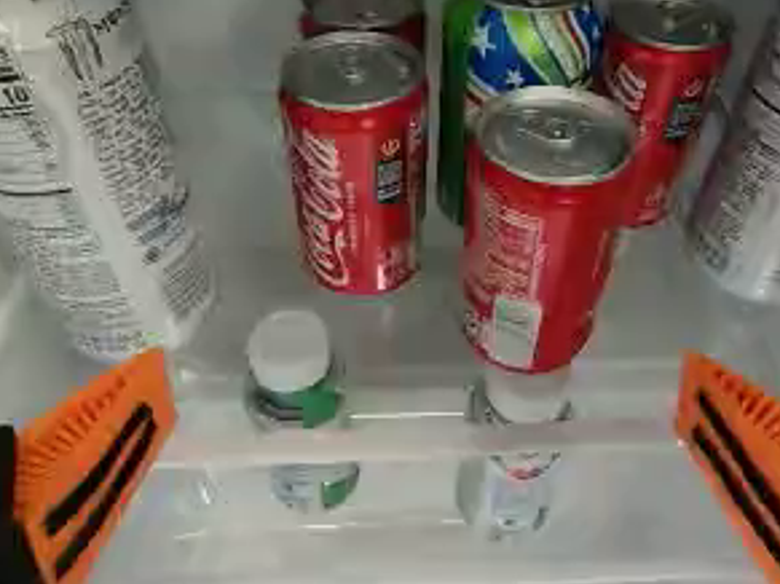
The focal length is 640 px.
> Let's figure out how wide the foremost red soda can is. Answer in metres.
0.053 m.
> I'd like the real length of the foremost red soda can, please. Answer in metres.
0.113 m.
